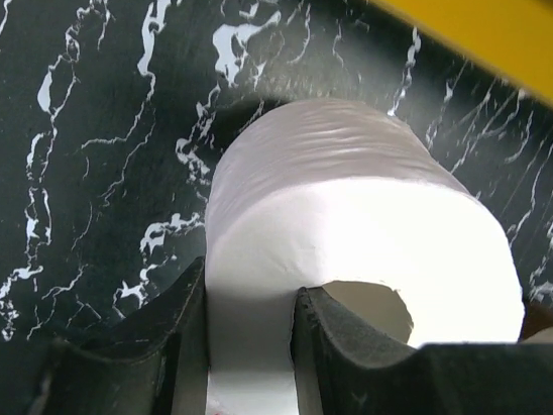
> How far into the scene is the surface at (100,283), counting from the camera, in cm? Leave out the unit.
30.9
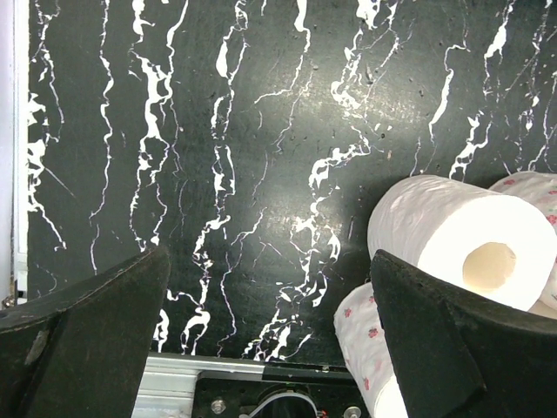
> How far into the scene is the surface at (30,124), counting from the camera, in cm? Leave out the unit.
27.6
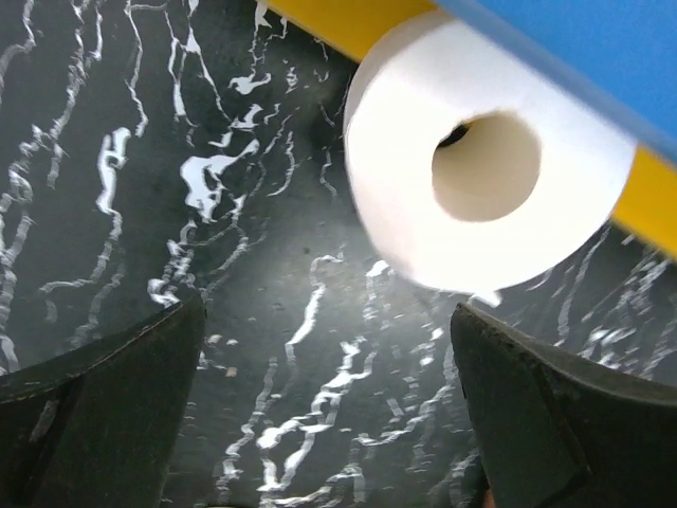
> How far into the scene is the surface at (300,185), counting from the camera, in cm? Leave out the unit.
25.4
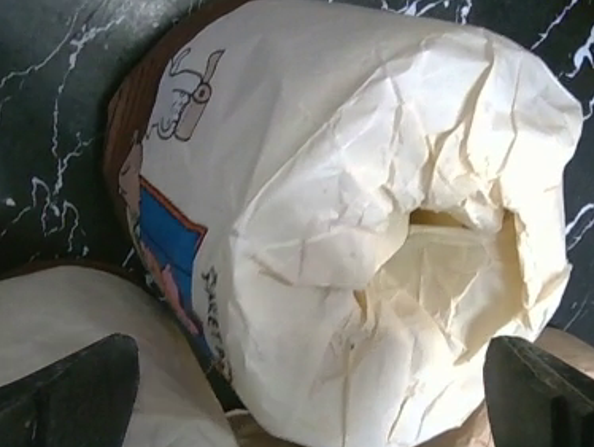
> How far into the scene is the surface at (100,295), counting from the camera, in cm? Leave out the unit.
20.4
